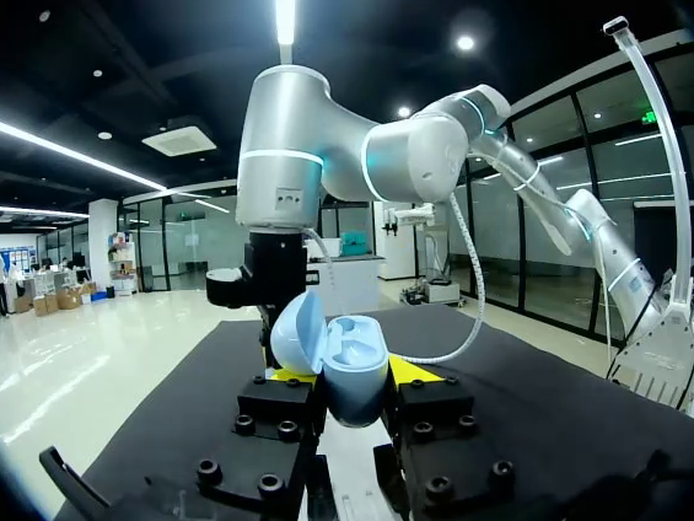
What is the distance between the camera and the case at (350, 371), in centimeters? Approx. 9.1 centimeters
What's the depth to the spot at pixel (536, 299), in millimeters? Approx. 2224 millimeters
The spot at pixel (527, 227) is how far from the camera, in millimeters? Approx. 2361 millimeters
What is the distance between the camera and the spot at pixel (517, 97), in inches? Approx. 91.9 inches
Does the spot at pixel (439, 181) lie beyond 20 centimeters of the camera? Yes
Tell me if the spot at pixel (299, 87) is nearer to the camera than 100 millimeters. No
